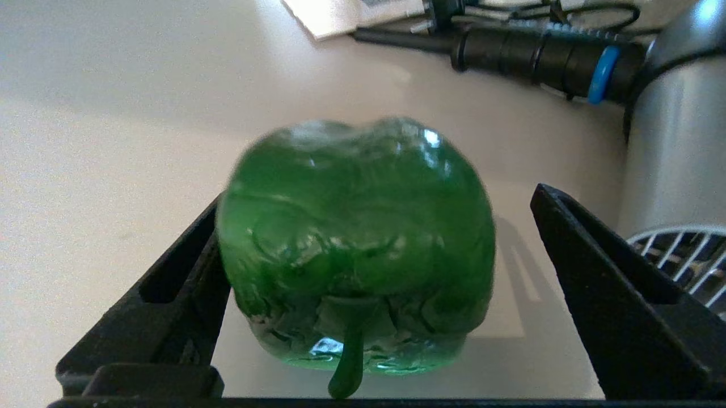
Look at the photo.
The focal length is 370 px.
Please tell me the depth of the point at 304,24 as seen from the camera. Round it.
That's 0.29 m.

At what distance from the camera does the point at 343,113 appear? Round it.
The depth is 0.23 m.

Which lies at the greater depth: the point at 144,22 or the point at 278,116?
The point at 144,22.

